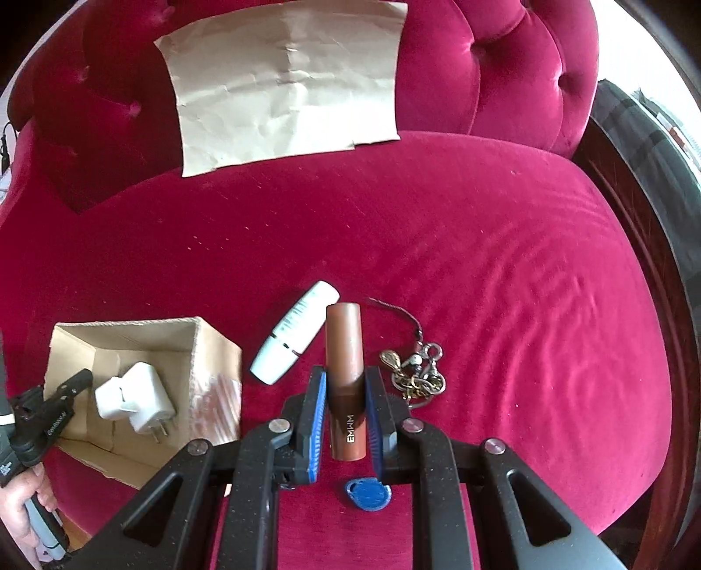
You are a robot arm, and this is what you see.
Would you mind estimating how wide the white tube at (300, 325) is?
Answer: 27 mm
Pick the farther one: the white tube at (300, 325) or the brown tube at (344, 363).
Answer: the white tube
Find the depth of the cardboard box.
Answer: 137 mm
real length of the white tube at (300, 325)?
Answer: 89 mm
